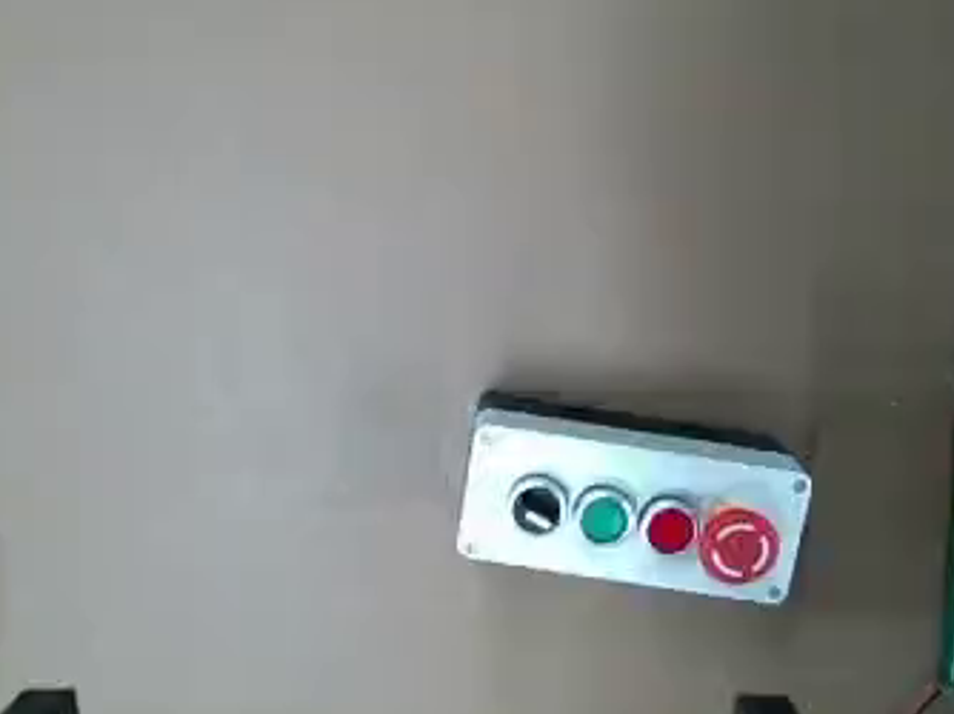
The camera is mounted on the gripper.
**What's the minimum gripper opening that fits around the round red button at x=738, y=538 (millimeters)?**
roughly 37 mm

